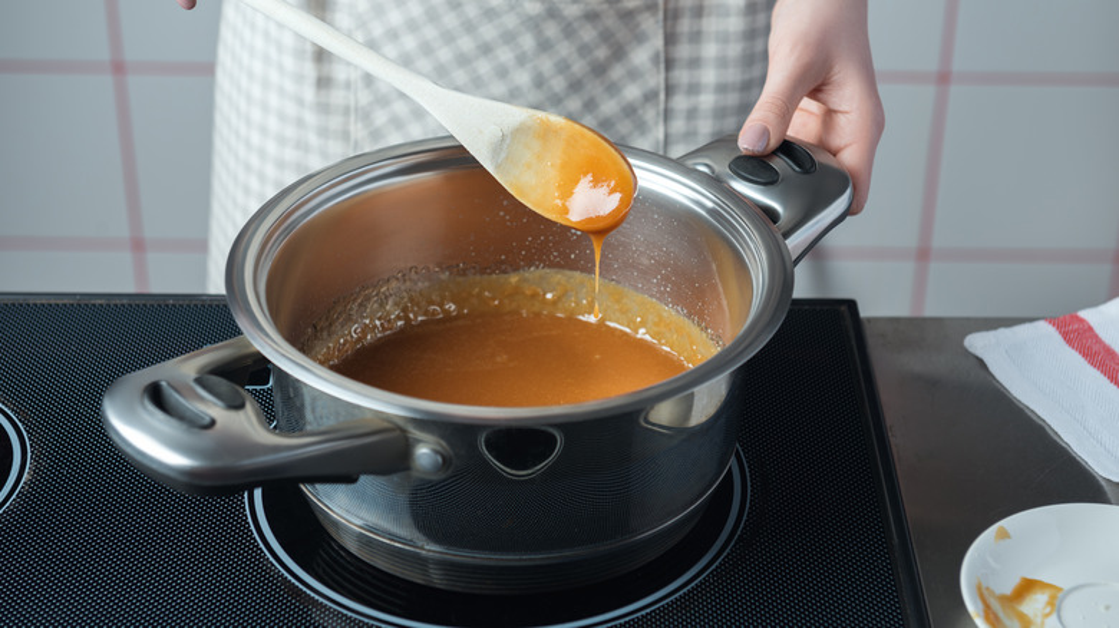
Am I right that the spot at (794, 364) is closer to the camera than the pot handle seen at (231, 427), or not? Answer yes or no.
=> No.
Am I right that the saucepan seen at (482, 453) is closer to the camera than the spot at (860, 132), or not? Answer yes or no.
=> Yes.
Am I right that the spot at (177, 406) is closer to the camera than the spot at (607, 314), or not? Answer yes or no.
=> Yes.
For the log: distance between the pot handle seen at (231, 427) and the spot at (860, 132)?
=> Around 42.4cm, point to point.
